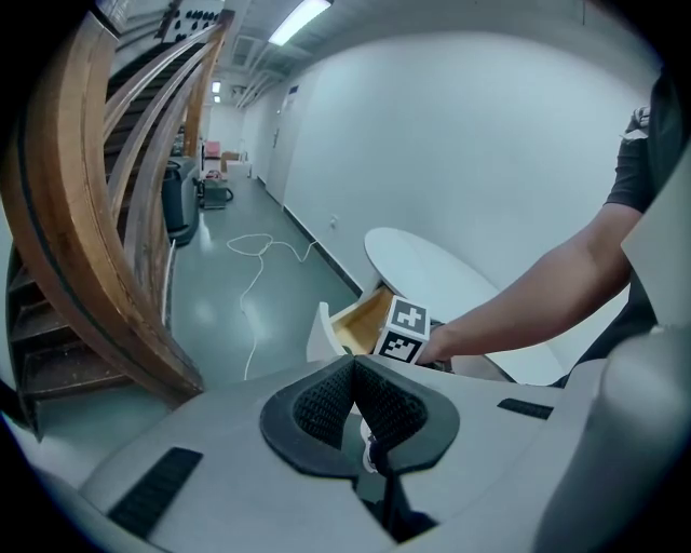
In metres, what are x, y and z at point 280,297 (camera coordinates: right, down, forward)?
(-0.499, 0.159, 1.124)

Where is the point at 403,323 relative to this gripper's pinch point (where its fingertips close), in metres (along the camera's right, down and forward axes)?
(0.071, 0.017, 0.117)

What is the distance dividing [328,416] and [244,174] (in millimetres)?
5217

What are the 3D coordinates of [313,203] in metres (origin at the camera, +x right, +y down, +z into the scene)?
(-0.384, -0.784, 1.665)

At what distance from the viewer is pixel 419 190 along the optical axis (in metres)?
0.856

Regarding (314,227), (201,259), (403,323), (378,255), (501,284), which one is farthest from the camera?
(314,227)

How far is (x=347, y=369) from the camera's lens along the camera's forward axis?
95 mm

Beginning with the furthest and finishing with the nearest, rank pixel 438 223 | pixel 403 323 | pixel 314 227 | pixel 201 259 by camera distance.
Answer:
pixel 314 227, pixel 201 259, pixel 438 223, pixel 403 323

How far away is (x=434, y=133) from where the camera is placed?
687 millimetres

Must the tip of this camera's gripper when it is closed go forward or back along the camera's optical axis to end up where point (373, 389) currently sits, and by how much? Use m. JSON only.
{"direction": "back", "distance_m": 0.026}

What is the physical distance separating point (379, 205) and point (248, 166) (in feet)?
15.507

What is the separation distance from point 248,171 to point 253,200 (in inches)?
103.17

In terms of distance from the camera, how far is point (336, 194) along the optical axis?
4.524 feet

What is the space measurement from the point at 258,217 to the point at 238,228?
398 mm

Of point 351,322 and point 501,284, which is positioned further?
point 501,284

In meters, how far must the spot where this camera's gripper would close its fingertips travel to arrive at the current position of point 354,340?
0.405

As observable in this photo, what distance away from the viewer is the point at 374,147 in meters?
0.997

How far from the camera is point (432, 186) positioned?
0.794 metres

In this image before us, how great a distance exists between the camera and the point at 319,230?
5.487 feet

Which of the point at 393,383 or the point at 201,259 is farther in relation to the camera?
the point at 201,259

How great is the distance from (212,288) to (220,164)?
5.456 metres

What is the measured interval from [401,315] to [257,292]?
1.130m

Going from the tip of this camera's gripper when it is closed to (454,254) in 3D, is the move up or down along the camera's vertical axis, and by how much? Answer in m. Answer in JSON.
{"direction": "up", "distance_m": 0.169}

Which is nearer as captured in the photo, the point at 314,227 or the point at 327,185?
the point at 327,185

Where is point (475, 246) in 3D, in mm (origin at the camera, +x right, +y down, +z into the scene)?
(640, -147, 699)

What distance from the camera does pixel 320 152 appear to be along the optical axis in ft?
4.699

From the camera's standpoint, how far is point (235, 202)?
2029 millimetres
